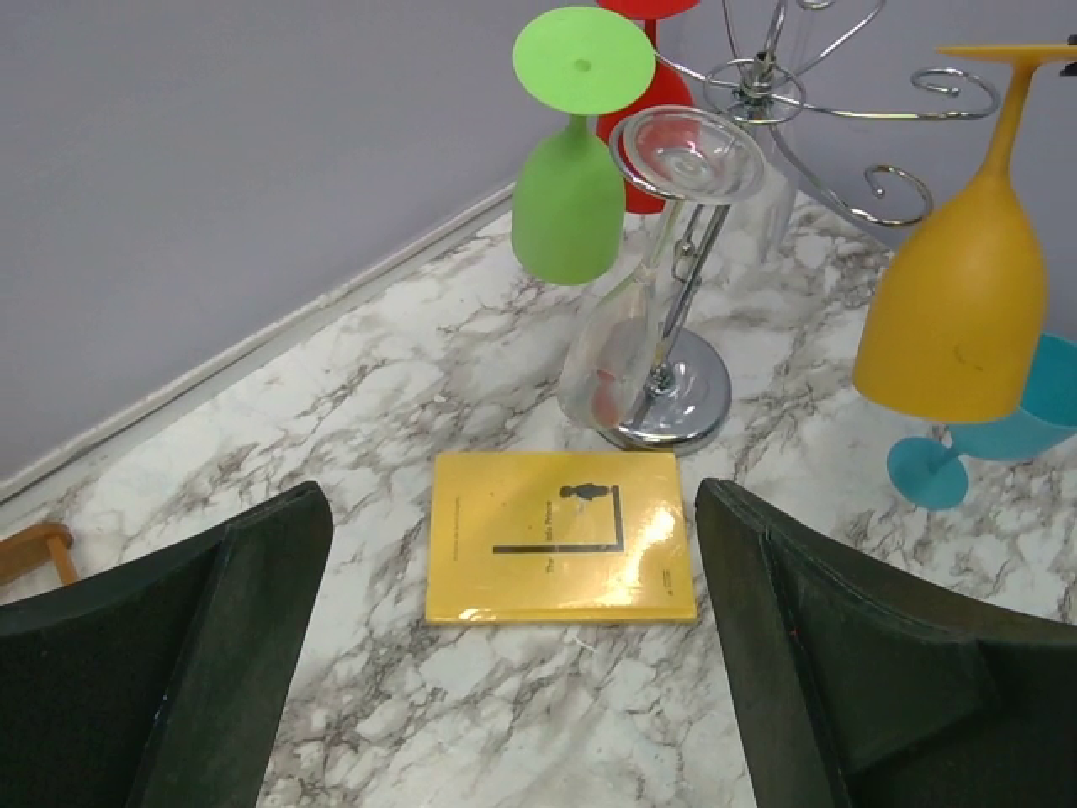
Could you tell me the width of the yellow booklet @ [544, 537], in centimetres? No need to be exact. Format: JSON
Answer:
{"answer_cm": 14}
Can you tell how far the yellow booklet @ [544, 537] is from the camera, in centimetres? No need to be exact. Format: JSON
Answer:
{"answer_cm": 55}
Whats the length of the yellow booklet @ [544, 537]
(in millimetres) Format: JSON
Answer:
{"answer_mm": 213}
